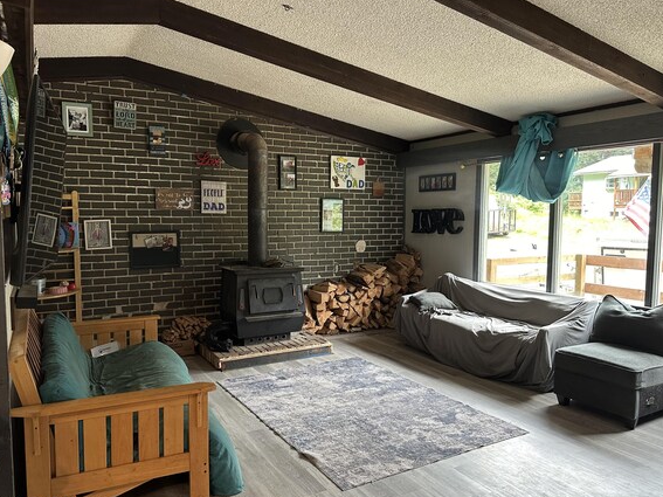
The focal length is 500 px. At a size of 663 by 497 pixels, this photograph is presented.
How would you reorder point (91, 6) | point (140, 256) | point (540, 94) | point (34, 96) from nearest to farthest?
point (34, 96) < point (91, 6) < point (540, 94) < point (140, 256)

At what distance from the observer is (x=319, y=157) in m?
5.99

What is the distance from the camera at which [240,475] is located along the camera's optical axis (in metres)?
2.59

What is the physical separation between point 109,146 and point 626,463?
487 centimetres

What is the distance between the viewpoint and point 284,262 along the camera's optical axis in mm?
5549

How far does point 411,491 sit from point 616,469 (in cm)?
121

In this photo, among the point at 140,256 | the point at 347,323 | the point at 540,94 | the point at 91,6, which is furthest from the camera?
the point at 347,323

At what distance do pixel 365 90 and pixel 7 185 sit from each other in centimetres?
288

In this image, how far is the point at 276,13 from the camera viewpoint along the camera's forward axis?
333 centimetres

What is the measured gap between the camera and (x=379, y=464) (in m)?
2.82

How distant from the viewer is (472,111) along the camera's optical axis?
4896mm

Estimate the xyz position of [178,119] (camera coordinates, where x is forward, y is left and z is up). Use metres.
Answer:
(5.13, 1.58, 1.32)

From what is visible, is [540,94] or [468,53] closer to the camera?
[468,53]

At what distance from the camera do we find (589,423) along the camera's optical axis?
3401mm

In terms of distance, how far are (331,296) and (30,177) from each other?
3975 mm

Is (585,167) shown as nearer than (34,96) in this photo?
No

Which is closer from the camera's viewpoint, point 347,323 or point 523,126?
point 523,126

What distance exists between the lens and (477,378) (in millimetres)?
4417

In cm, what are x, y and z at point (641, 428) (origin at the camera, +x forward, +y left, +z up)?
(333, -207, -121)

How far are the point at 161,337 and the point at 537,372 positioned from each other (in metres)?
3.55

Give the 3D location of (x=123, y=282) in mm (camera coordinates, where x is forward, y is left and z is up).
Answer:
(4964, 2076, -339)

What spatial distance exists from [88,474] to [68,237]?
8.90ft

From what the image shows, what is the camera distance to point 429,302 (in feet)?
17.2
